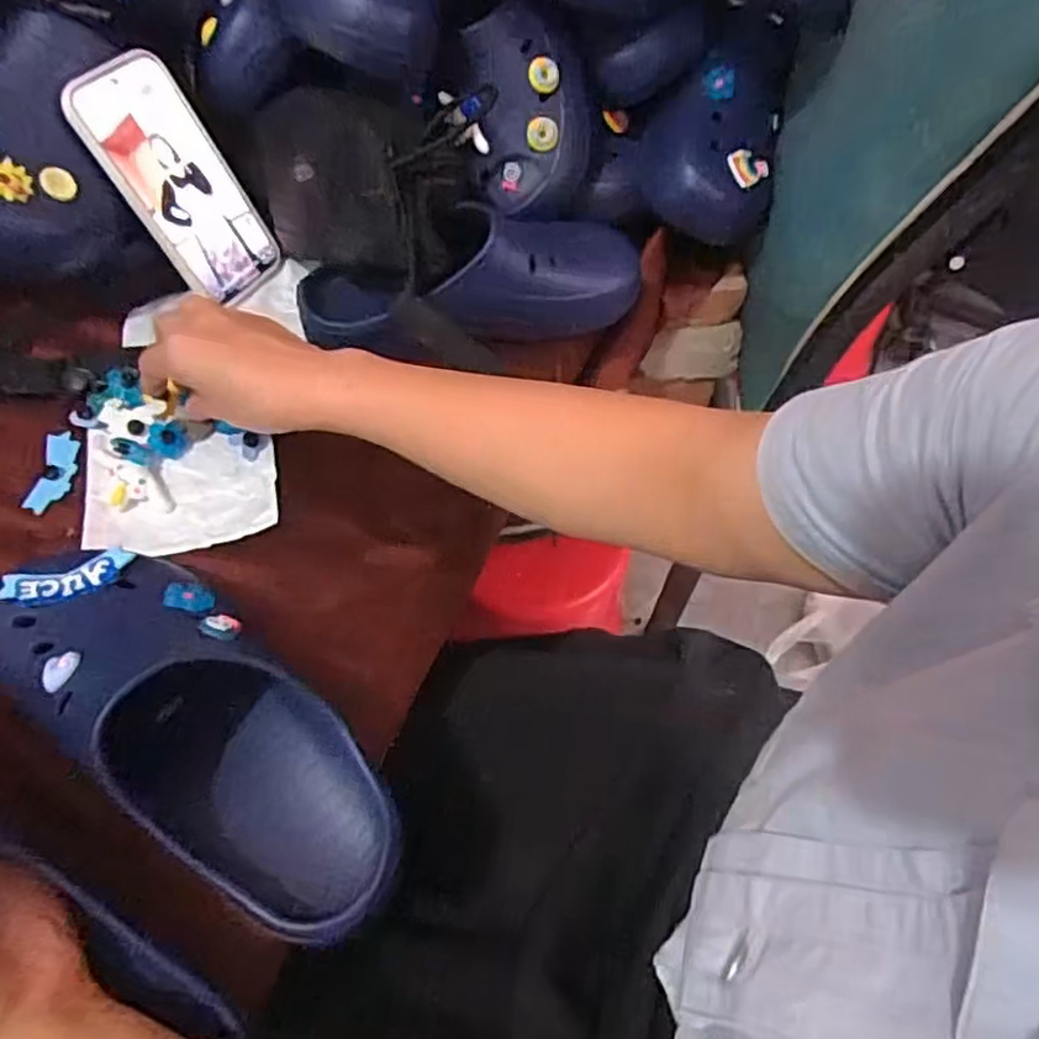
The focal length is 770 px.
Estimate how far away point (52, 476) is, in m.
0.493
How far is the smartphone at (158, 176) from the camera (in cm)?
55.6
